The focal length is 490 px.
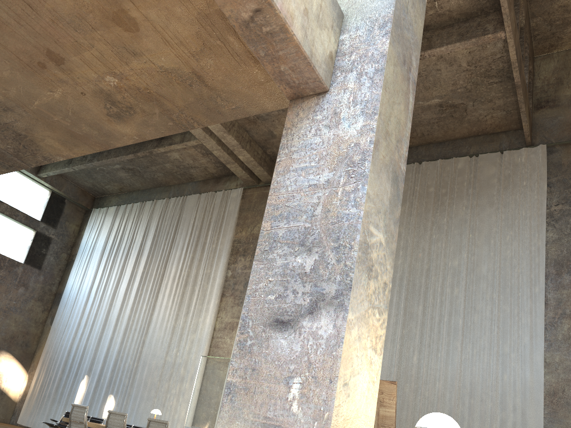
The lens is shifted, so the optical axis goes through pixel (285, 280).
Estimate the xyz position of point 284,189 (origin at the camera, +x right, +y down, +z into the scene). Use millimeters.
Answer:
(-9, -610, 3282)

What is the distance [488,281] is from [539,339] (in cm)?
163

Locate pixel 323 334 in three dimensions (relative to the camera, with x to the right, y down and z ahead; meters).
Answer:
(0.21, 0.30, 2.71)

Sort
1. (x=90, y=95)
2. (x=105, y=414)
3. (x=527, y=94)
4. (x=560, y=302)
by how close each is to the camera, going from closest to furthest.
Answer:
(x=90, y=95) < (x=560, y=302) < (x=527, y=94) < (x=105, y=414)

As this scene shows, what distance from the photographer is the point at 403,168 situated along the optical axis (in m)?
3.54

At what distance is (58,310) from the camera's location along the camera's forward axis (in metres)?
18.6

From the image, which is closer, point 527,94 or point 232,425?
point 232,425

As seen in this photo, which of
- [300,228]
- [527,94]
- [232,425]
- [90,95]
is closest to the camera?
[232,425]

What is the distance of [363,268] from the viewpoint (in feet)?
9.47

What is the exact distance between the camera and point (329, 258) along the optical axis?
9.45 ft

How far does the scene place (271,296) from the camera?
9.81ft

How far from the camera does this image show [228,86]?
4.36 meters

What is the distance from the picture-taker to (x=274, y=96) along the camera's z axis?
4.37 m

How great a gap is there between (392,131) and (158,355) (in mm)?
13033

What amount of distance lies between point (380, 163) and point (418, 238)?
9.41 m

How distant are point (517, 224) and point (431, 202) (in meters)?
2.14

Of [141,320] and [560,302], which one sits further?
[141,320]

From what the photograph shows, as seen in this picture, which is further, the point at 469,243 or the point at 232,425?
the point at 469,243

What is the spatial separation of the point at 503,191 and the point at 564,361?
13.6 feet

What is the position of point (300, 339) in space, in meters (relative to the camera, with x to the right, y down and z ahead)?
(0.08, 0.34, 2.77)

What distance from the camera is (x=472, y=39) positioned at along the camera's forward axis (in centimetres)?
928

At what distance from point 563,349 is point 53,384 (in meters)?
15.6

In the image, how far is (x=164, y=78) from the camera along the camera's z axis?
4424 mm
